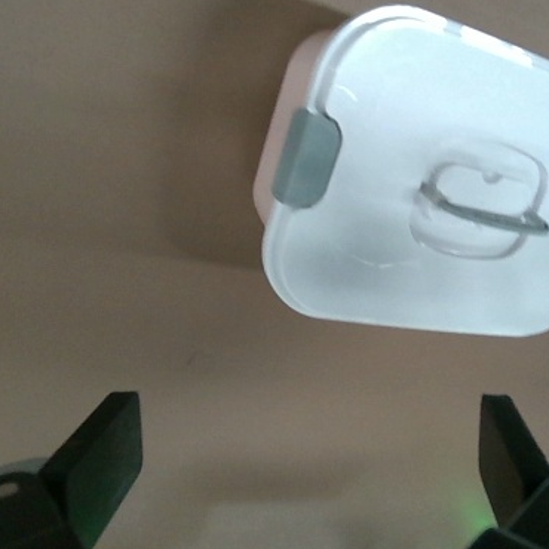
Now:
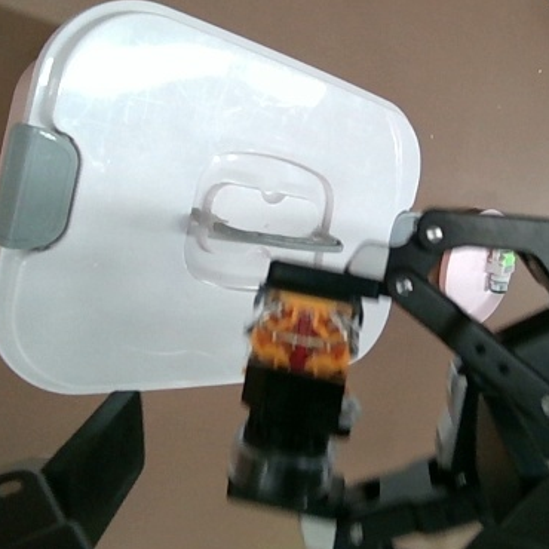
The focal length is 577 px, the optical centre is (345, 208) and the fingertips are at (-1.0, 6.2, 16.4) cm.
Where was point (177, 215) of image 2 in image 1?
[408, 188]
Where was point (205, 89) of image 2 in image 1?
[447, 83]
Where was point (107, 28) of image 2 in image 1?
[375, 33]
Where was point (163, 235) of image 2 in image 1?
[395, 203]
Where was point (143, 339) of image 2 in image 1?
[370, 284]
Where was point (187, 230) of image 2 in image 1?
[414, 201]
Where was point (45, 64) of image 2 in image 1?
[323, 60]
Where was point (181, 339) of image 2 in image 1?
[399, 288]
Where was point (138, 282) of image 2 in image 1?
[371, 239]
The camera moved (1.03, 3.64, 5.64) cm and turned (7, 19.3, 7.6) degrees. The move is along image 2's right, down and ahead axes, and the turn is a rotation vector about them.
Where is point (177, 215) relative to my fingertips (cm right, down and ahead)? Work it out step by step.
In image 1: (408, 188)
Lens distortion: small
Without the rotation = (408, 188) rotated by (-7, -19.3, -7.6) degrees = (213, 264)
Disparity in y = 264 − 215 = 49 px
Pixels from centre = 264 − 208 = 56 px
Depth = (focal length × move down − pixels from centre × move ahead) ÷ disparity = (577 × 3.64 − 56 × 5.64) ÷ 49 = (2100.28 − 315.84) ÷ 49 = 1784.44 ÷ 49 = 36.4 cm
Right of the camera = (x − centre x) × depth ÷ focal length = (177 − 345) × 36.4 ÷ 577 = -10.6 cm
Down from the camera = (y − centre y) × depth ÷ focal length = (215 − 208) × 36.4 ÷ 577 = 0.4 cm
From the fingertips = (right, down, depth) − fingertips = (-10.6, 0.4, 36.4) − (-1.0, 6.2, 16.4) = (-9.6, -5.8, 20.0) cm
Between the fingers? no
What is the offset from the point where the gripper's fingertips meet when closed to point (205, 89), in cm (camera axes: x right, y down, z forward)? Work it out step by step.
In image 1: (447, 83)
Lens distortion: small
Without the rotation = (447, 83) rotated by (-7, -19.3, -7.6) degrees = (238, 156)
Disparity in y = 156 − 89 = 67 px
Pixels from centre = 156 − 208 = -52 px
Depth = (focal length × move down − pixels from centre × move ahead) ÷ disparity = (577 × 3.64 − (-52) × 5.64) ÷ 67 = (2100.28 − (-293.28)) ÷ 67 = 2393.56 ÷ 67 = 35.7 cm
Right of the camera = (x − centre x) × depth ÷ focal length = (205 − 345) × 35.7 ÷ 577 = -8.7 cm
Down from the camera = (y − centre y) × depth ÷ focal length = (89 − 208) × 35.7 ÷ 577 = -7.4 cm
From the fingertips = (right, down, depth) − fingertips = (-8.7, -7.4, 35.7) − (-1.0, 6.2, 16.4) = (-7.7, -13.6, 19.3) cm
Between the fingers? no
